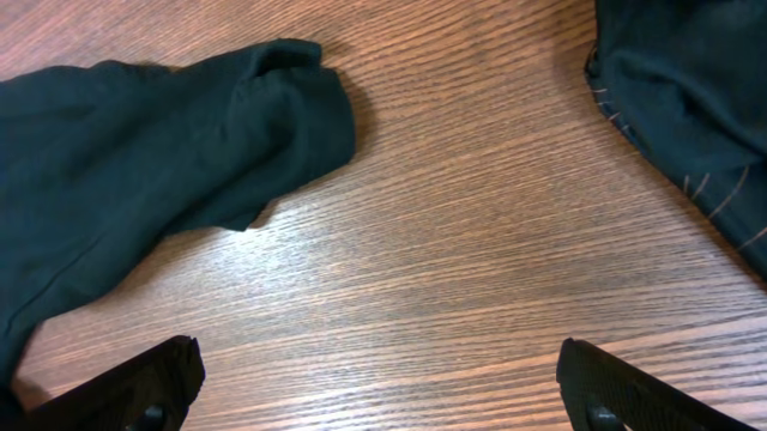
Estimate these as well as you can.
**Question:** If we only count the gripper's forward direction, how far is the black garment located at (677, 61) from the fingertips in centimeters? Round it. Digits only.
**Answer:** 6

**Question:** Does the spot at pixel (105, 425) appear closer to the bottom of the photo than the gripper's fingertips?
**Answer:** yes

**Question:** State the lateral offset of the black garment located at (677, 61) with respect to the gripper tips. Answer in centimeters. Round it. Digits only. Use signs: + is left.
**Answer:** -10

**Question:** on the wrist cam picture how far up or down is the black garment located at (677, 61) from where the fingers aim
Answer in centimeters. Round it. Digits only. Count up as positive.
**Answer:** +6

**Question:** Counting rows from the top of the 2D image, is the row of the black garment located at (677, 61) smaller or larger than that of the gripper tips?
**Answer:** smaller

